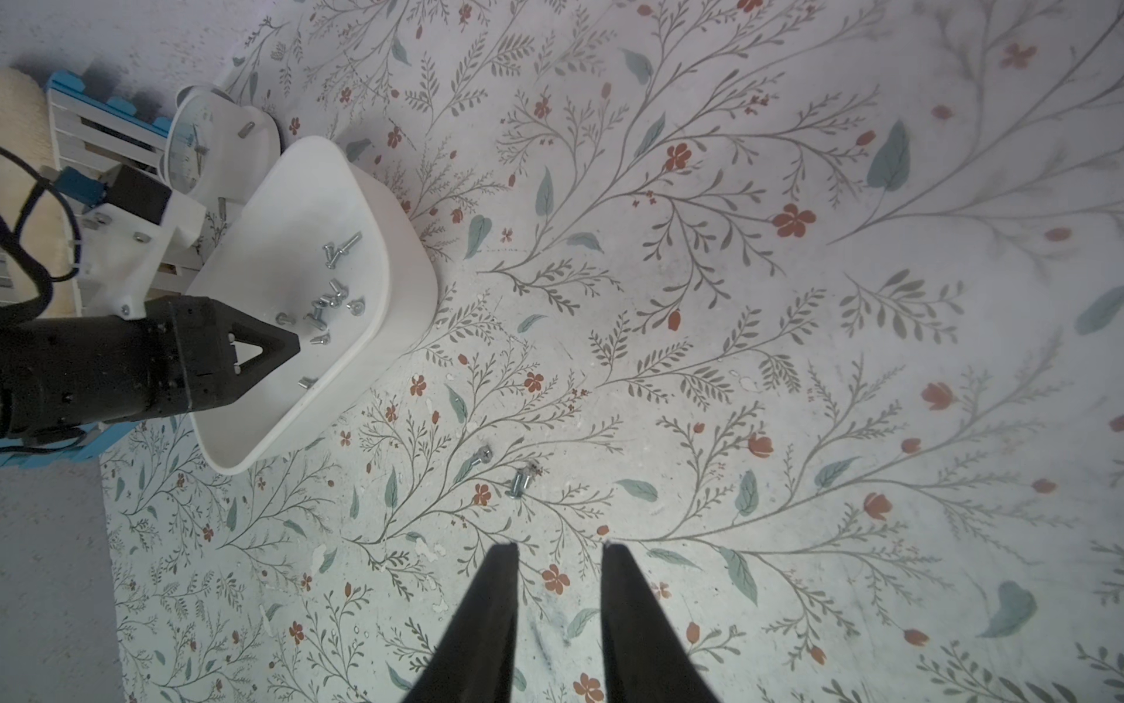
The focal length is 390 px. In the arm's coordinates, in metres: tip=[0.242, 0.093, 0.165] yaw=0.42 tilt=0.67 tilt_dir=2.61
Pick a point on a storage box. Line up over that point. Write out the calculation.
Storage box: at (404, 255)
Going straight down, the gripper lands at: (668, 452)
Gap right in the image ≈ -0.167 m
Gap up in the image ≈ 0.119 m
Image right, in the arm's axes = (cos(yaw), sin(yaw)) = (cos(0.42), sin(0.42)) = (0.913, 0.408)
Image up, in the arm's axes = (-sin(yaw), cos(yaw)) = (-0.408, 0.913)
Move = gap right × image right + gap up × image up = -0.167 × (0.913, 0.408) + 0.119 × (-0.408, 0.913) = (-0.201, 0.041) m
New position = tip + move = (0.242, 0.093) + (-0.201, 0.041) = (0.041, 0.134) m
Length of the move = √((-0.201)² + 0.041²) = 0.205 m
Lined up before moving (within 0.02 m)? 0.205 ≥ 0.02, so no
